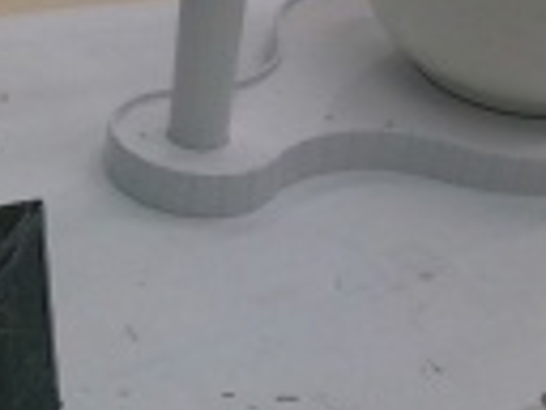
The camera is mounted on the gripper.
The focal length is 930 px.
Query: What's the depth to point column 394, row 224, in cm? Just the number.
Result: 30.5
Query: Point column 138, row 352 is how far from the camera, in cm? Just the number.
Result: 23.8
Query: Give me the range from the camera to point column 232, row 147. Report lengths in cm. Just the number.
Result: 30.4
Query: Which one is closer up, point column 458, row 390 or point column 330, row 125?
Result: point column 458, row 390
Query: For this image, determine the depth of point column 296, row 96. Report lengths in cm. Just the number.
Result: 34.1
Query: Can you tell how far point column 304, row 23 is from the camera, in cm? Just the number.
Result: 39.8
